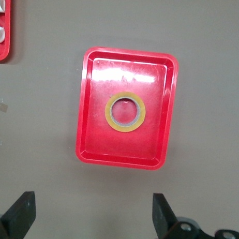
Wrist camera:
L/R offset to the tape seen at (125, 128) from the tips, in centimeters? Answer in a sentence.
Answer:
Measured left/right from the fingertips, the tape seen at (125, 128) sits 6.1 centimeters to the right.
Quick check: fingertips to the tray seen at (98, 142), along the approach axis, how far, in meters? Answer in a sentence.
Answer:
The remaining forward travel before the fingers are even with the tray seen at (98, 142) is 0.446 meters.
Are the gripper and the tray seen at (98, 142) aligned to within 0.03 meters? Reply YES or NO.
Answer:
NO
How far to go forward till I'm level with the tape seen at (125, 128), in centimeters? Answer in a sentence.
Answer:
The tape seen at (125, 128) lies ahead of the gripper tips, along the gripper axis, by 40.2 centimeters.
